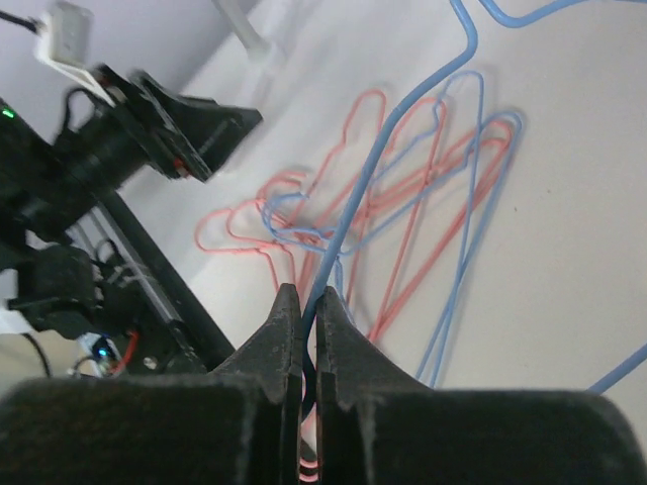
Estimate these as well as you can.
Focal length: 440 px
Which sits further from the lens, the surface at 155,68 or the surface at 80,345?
The surface at 155,68 is the farther one.
